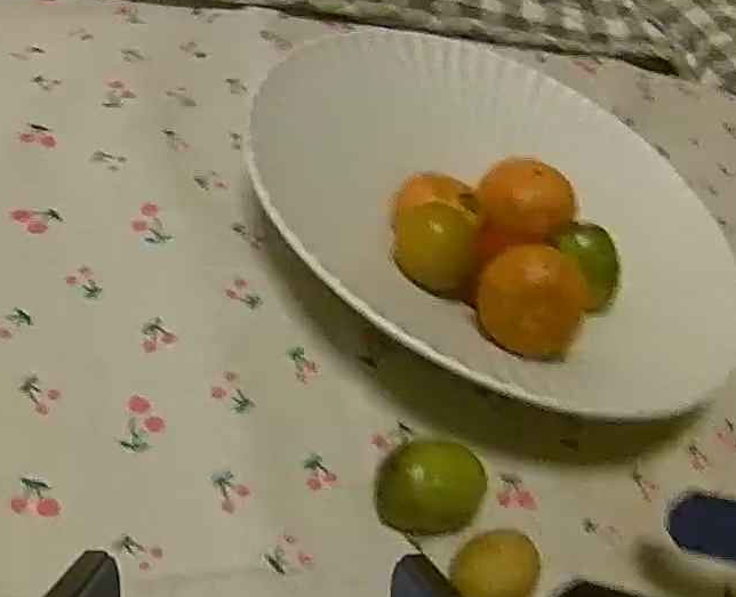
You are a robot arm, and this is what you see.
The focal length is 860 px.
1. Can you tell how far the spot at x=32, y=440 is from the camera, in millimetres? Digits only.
229
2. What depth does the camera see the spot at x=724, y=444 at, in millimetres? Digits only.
325
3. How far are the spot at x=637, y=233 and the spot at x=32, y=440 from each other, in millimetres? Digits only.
266
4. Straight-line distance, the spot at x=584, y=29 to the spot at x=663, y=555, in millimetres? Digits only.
339
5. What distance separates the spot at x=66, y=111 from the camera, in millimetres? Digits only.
326
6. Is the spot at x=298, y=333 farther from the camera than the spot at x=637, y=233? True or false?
False.
